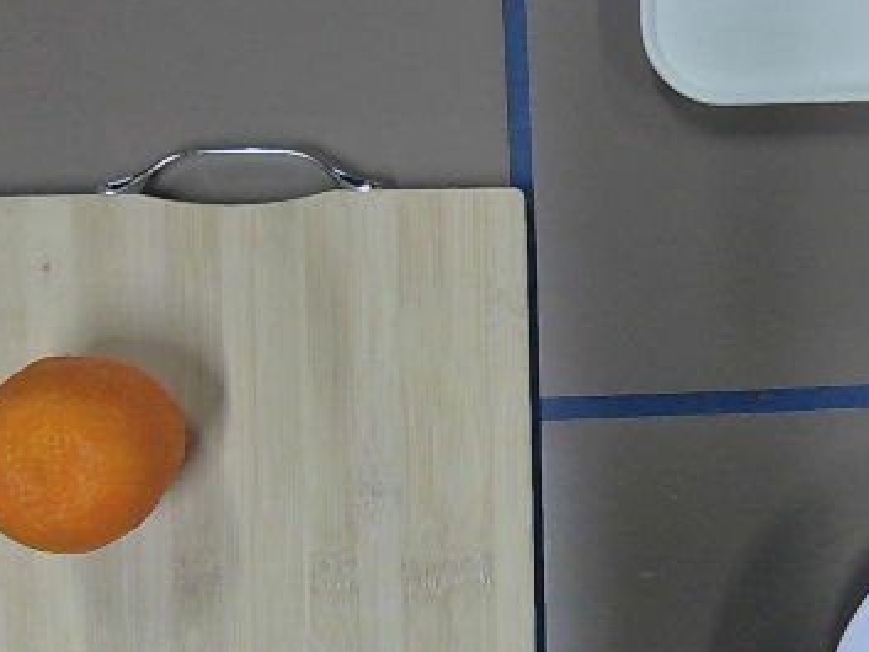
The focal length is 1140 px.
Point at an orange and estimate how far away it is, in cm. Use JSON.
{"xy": [77, 439], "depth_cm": 41.2}
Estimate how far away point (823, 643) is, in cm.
50.2
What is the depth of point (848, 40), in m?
0.49
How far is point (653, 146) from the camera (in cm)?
49.1
